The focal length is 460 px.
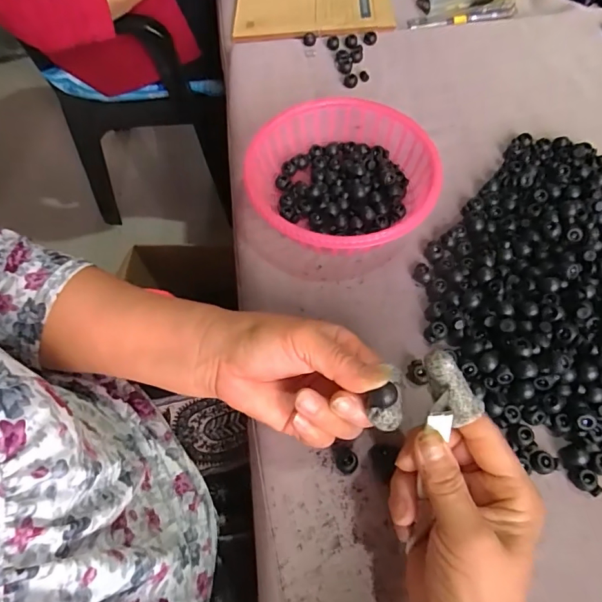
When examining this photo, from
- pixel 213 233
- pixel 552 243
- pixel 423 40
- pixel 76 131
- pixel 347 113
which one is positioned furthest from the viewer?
pixel 213 233

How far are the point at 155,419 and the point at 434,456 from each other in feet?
0.873

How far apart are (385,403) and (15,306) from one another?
25.8 centimetres

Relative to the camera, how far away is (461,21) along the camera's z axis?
0.609 metres

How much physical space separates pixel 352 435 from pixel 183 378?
0.383 feet

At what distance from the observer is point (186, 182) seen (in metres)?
1.422

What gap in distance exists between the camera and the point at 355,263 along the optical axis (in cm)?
41.2

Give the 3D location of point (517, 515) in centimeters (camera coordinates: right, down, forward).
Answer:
(11.5, 11.3, 24.1)

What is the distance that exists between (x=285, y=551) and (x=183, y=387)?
130 millimetres

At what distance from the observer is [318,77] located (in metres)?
0.543

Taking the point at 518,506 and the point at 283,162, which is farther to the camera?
the point at 283,162

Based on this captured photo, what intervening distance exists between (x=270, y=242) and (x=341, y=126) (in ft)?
0.475

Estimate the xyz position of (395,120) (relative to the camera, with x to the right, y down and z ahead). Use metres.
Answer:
(0.091, -0.173, 0.438)

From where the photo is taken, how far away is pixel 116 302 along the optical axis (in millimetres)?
317

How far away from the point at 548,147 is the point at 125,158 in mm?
1222

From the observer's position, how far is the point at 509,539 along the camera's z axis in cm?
23.6

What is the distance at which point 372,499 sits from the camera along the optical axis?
322 millimetres

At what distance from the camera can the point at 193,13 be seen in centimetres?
77.4

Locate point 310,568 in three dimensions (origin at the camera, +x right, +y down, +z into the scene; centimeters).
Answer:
(0.6, 17.8, 30.3)

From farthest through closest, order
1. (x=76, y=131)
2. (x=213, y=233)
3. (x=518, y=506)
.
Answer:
(x=213, y=233) → (x=76, y=131) → (x=518, y=506)

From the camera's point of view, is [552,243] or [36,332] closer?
[36,332]

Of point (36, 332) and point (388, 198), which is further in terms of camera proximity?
point (388, 198)

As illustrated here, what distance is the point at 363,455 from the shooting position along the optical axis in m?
0.333
